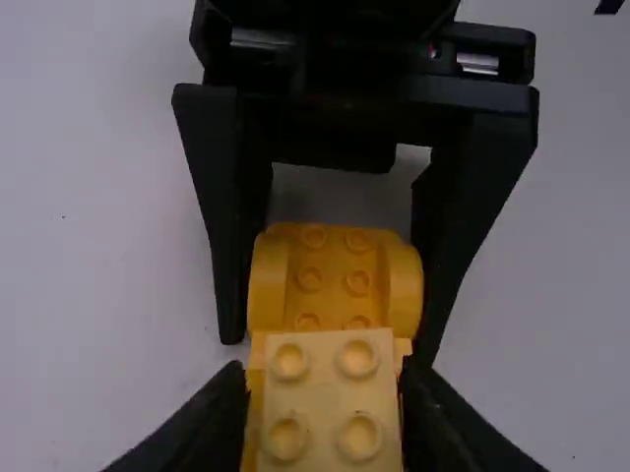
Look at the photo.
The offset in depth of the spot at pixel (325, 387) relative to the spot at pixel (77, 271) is -5.4 centimeters.
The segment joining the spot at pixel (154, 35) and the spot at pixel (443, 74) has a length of 19.3 centimeters.
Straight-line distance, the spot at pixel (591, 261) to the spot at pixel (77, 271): 21.7 centimeters.
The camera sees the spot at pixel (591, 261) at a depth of 17.3 centimeters.
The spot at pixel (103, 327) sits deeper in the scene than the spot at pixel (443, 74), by 3.2 centimeters.
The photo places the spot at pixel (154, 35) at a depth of 22.3 centimeters.
